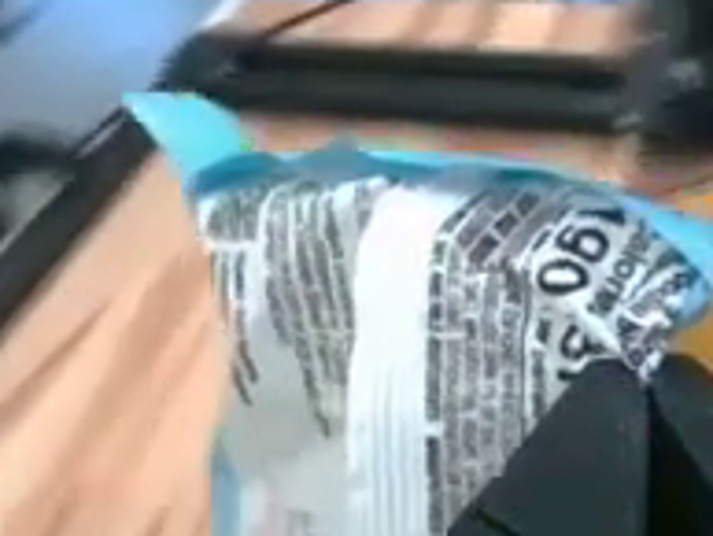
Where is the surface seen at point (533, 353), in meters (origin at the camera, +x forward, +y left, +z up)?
(0.112, -0.017, -0.008)

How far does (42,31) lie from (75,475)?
8.450ft

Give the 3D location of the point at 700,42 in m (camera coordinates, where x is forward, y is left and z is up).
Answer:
(0.680, -0.202, 0.133)

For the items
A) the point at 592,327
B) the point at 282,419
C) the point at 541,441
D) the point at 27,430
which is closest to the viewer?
the point at 541,441

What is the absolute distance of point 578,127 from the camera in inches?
29.83

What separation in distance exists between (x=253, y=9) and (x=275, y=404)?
874mm

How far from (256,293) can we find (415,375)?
0.025 metres

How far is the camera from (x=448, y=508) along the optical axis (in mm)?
116

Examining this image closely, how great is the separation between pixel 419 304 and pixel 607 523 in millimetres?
50

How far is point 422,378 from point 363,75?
2.421 ft

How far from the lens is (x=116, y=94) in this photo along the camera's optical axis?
2.697 metres

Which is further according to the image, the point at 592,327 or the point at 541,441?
the point at 592,327

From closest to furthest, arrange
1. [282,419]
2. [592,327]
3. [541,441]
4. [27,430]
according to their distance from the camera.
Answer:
[541,441], [592,327], [282,419], [27,430]

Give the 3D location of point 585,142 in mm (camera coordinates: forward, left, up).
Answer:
(754, -148, 81)

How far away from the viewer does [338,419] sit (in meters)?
0.125

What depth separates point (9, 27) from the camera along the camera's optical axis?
3.043 metres

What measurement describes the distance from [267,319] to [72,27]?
298.3 cm

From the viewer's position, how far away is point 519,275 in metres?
0.114

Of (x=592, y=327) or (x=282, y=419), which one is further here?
(x=282, y=419)

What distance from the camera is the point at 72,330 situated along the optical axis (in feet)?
2.225

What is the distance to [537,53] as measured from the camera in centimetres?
82.2

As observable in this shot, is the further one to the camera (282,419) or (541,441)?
(282,419)

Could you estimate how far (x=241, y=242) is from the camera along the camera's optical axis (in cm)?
13.8
